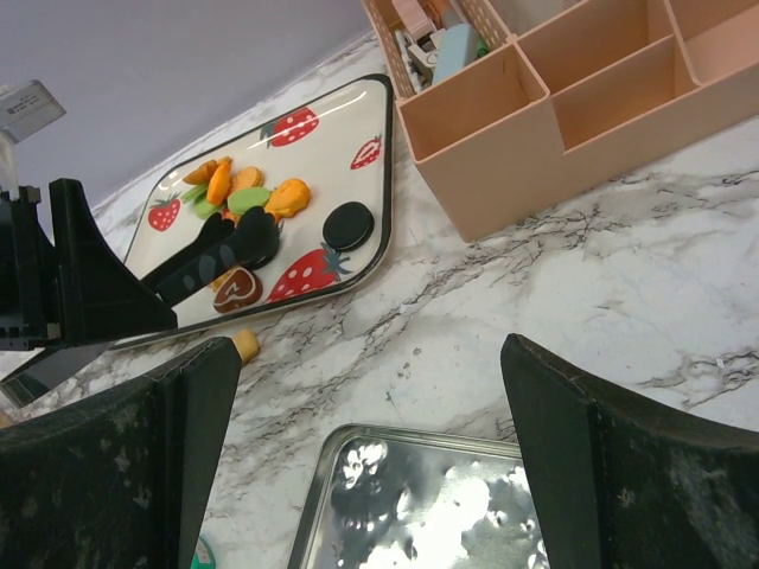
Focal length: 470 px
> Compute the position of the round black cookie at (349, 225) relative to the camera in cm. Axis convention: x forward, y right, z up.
39.0, -2.8, 5.2
